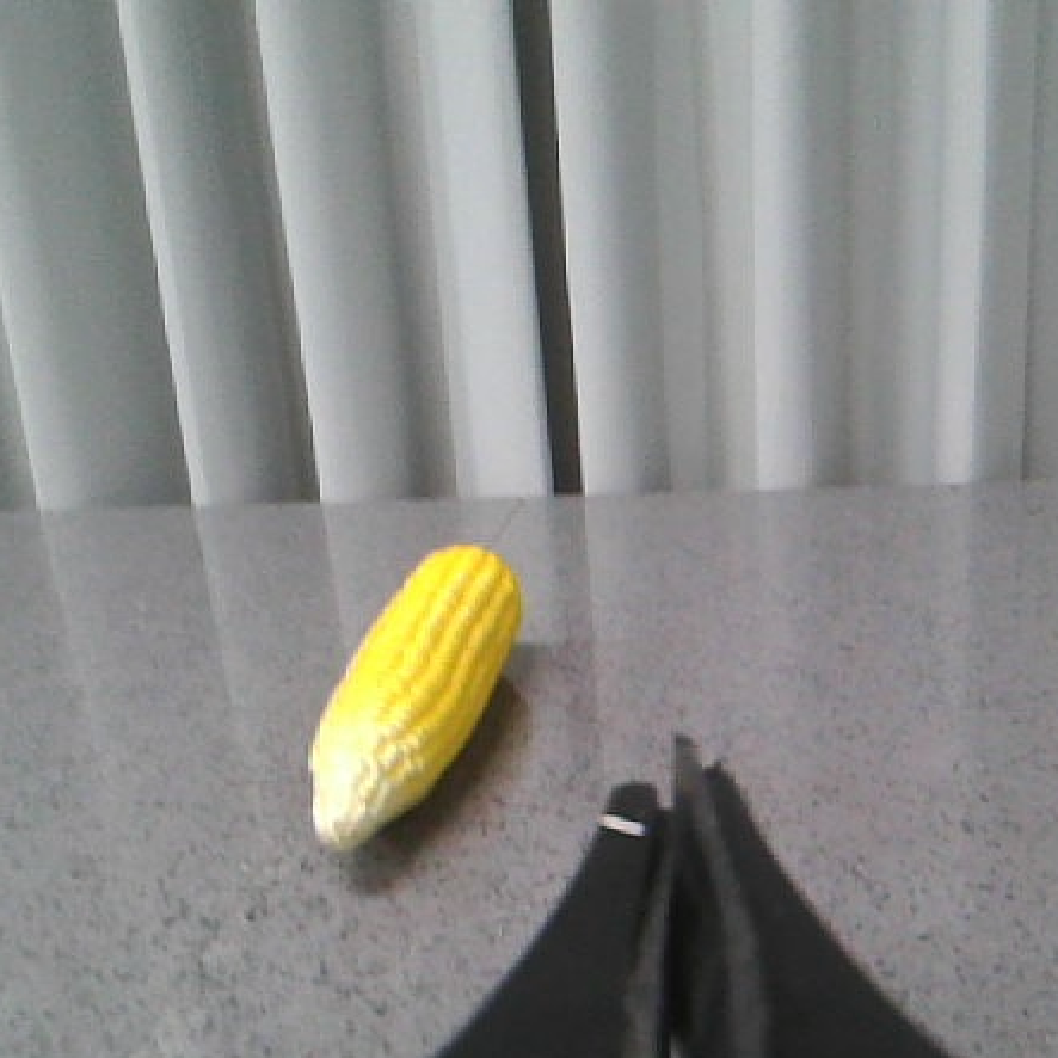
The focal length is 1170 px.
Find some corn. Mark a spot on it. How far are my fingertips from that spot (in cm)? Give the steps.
Where the fingertips would meet: pixel (686, 868), depth ≈ 11.7 cm
Corn: pixel (407, 705), depth ≈ 35.8 cm
Ahead = object depth - fingertip depth = 35.8 - 11.7 = 24.1 cm
Right of the fingertips ≈ -7.9 cm
Down from the fingertips ≈ 1.7 cm
Straight-line distance = √(ahead² + right² + down²) = √(24.1² + (-7.9)² + 1.7²) = 25.4 cm
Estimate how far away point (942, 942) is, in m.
0.296
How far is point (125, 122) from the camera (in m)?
0.736
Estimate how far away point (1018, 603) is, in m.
0.525
